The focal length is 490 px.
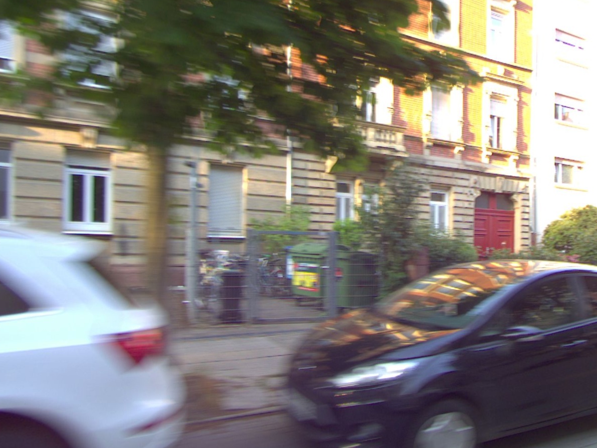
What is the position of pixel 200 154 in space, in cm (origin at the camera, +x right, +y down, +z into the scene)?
(-278, -192, 1492)

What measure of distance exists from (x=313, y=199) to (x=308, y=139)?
997 cm

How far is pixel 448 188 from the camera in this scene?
61.3 ft

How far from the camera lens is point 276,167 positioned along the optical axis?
1583 cm

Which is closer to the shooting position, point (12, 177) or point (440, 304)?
point (440, 304)

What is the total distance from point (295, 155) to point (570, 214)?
1170 centimetres

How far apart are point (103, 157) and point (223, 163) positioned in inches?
128

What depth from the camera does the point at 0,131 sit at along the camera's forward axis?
13029mm

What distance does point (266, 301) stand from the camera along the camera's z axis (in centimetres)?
1163

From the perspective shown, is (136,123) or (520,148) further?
(520,148)

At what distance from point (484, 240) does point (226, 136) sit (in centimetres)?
1528

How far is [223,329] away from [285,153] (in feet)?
27.7

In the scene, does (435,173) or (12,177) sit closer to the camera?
(12,177)

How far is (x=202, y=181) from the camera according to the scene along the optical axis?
1494 centimetres

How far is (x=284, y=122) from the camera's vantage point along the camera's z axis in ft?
18.9

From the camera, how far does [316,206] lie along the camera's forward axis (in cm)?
1630

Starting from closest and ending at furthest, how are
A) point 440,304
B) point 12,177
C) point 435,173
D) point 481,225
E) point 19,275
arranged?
point 19,275
point 440,304
point 12,177
point 435,173
point 481,225

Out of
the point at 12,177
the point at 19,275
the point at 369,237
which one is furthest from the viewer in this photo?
the point at 12,177

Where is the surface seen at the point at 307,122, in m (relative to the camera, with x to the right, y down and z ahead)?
(0.11, -1.11, 5.71)

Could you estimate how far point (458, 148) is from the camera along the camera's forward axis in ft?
61.5

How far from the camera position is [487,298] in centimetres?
361

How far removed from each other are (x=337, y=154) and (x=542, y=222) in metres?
15.8

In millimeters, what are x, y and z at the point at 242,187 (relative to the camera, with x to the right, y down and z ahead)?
(-1643, -1046, 15407)
